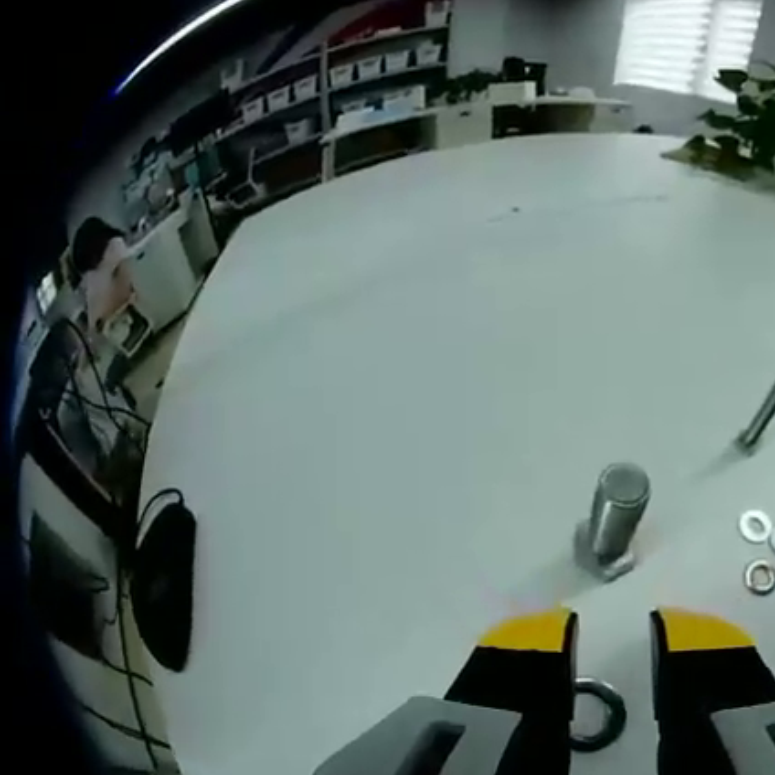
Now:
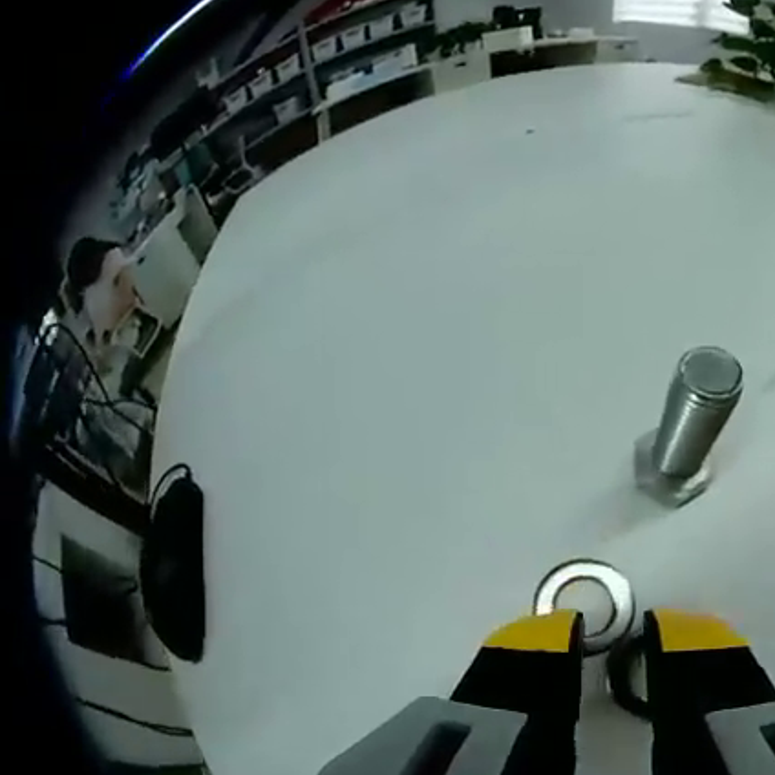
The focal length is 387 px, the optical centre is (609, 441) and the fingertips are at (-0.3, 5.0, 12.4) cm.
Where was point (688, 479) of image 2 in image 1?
[615, 560]
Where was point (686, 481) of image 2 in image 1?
[613, 562]
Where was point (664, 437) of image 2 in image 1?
[595, 526]
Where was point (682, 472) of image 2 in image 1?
[610, 554]
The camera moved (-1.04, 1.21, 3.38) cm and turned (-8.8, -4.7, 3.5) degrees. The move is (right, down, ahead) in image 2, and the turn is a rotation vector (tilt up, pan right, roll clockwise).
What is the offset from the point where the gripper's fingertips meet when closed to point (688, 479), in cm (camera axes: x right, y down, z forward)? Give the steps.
Match in image 1: (615, 560)
Lens distortion: small
Without the rotation = (615, 560) rotated by (8.8, 4.7, -3.5) degrees = (651, 496)
Shift in x = 651 - 688 = -37 px
Pixels from centre = 651 - 609 = 42 px
Depth = (focal length * move right - pixels from centre * move ahead) / shift = (387 * (-1.04) - 42 * 3.38) / (-37) = (-402.48 - 141.96) / (-37) = -544.44 / (-37) = 14.7 cm
Right of the camera = (x - centre x) * depth / focal length = (688 - 609) * 14.7 / 387 = 3.0 cm
Down from the camera = (y - centre y) * depth / focal length = (479 - 441) * 14.7 / 387 = 1.4 cm
From the fingertips = (right, down, depth) - fingertips = (3.0, 1.4, 14.7) - (-0.3, 5.0, 12.4) = (3.3, -3.6, 2.3) cm
Is that point where the fingertips would close? no
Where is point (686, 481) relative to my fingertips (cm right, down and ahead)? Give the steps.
Match in image 1: (613, 562)
Lens distortion: small
Without the rotation = (613, 562) rotated by (8.8, 4.7, -3.5) degrees = (650, 498)
Shift in x = 650 - 686 = -36 px
Pixels from centre = 650 - 609 = 41 px
Depth = (focal length * move right - pixels from centre * move ahead) / shift = (387 * (-1.04) - 41 * 3.38) / (-36) = (-402.48 - 138.58) / (-36) = -541.06 / (-36) = 15.0 cm
Right of the camera = (x - centre x) * depth / focal length = (686 - 609) * 15.0 / 387 = 3.0 cm
Down from the camera = (y - centre y) * depth / focal length = (481 - 441) * 15.0 / 387 = 1.6 cm
From the fingertips = (right, down, depth) - fingertips = (3.0, 1.6, 15.0) - (-0.3, 5.0, 12.4) = (3.3, -3.4, 2.6) cm
Is that point where the fingertips would close? no
